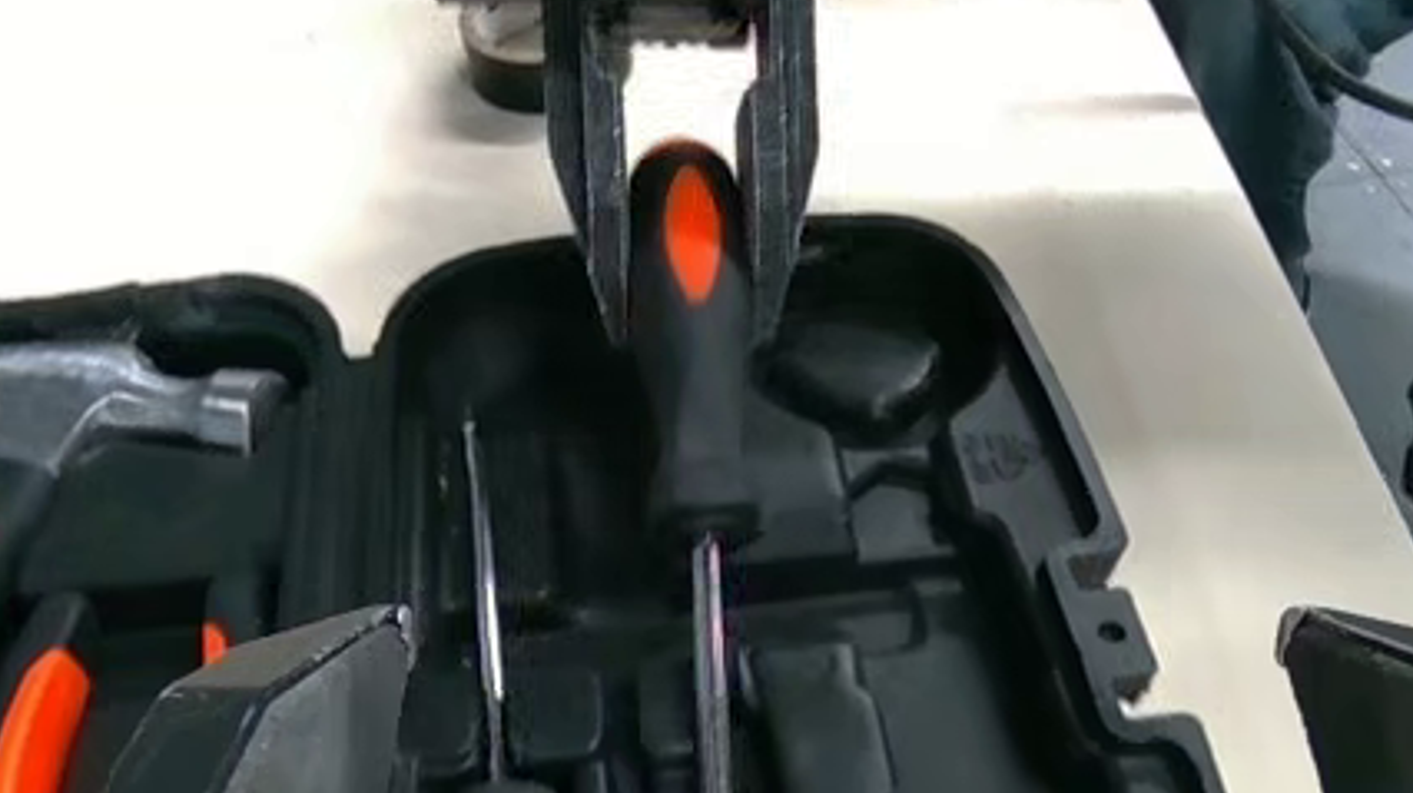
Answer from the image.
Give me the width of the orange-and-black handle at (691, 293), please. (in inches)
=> 0.9 inches
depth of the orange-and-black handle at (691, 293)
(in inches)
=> 9.8 inches
